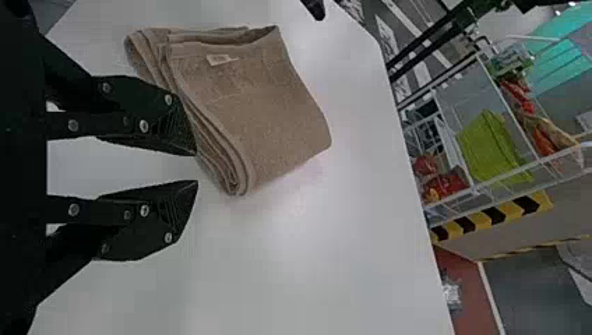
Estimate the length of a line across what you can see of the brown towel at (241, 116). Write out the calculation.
Physical size ≈ 19.4 cm
Edge pixels: (196, 31), (273, 177)
Apparent size = sqrt((273 - 196)^2 + (177 - 31)^2) = 165 px
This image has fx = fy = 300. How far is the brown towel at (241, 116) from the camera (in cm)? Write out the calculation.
Distance = focal length * physical size / apparent size = 300 * 19.4 / 165 = 35.3 cm
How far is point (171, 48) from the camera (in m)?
0.311
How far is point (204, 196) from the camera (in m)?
0.292
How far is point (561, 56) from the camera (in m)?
1.844
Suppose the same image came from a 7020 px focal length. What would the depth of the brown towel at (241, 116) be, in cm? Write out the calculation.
Distance = focal length * physical size / apparent size = 7020 * 19.4 / 165 = 825.4 cm
